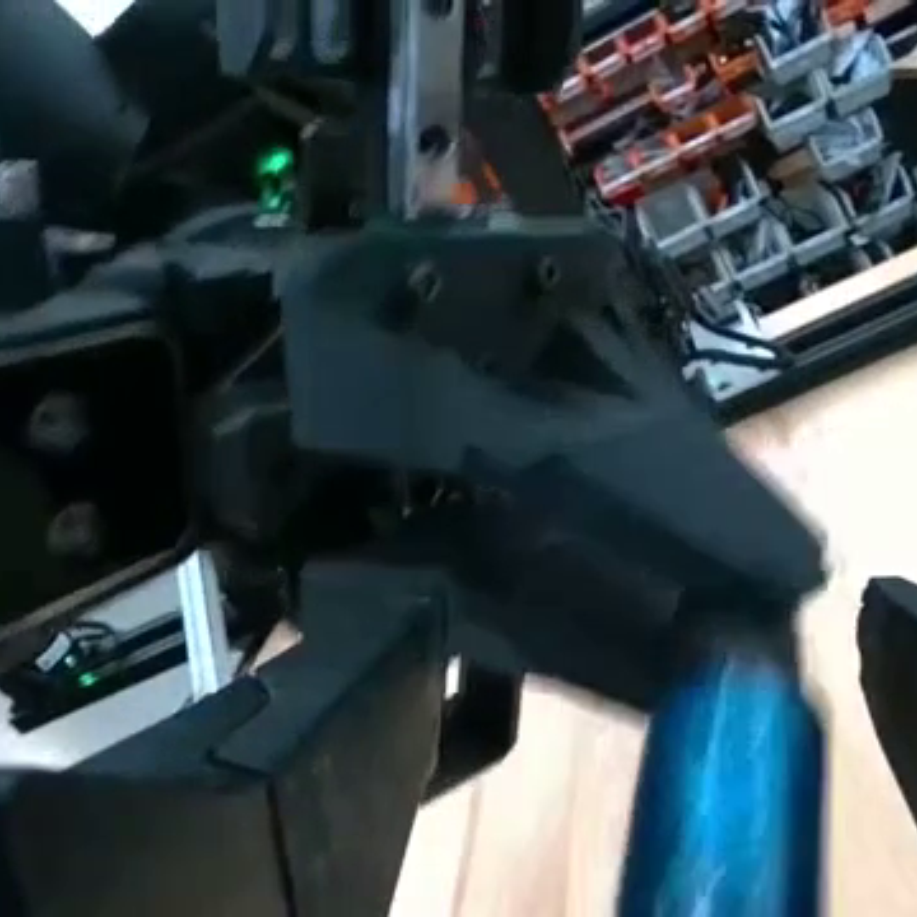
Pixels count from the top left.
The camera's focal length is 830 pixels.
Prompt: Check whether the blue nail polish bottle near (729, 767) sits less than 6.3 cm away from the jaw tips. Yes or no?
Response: yes

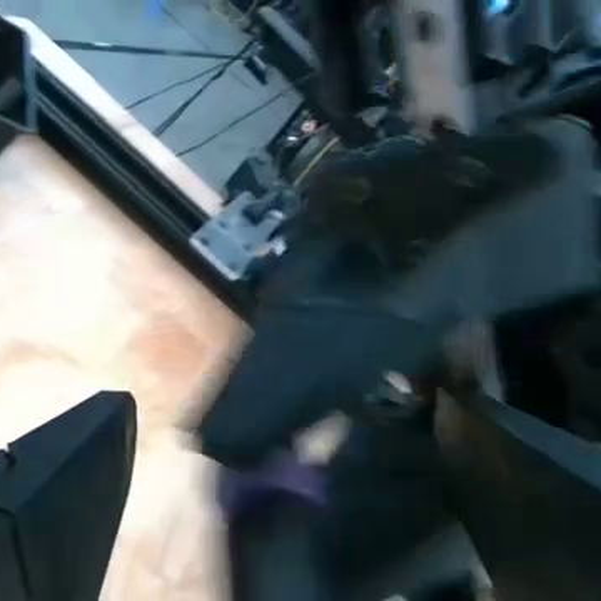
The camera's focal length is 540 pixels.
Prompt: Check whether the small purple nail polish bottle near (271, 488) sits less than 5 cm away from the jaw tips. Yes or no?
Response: yes

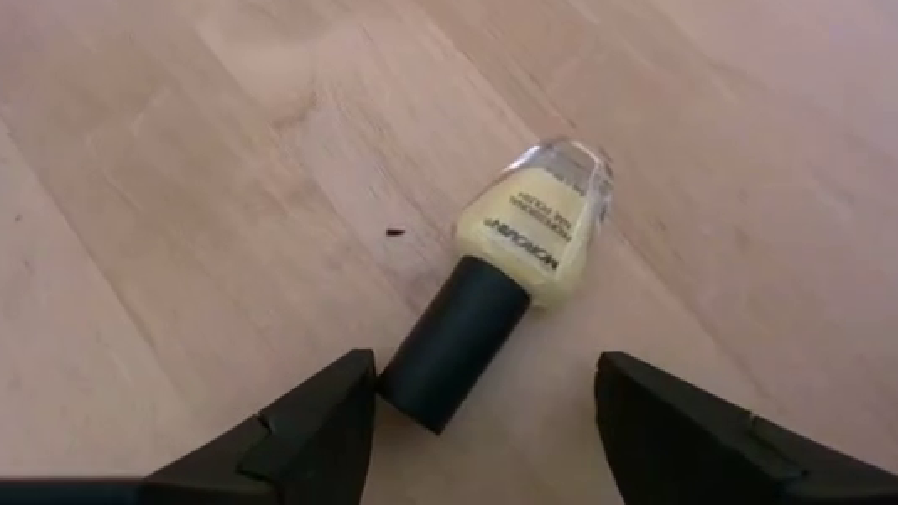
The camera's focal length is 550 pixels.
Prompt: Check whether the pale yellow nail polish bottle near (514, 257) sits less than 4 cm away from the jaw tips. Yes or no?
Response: yes

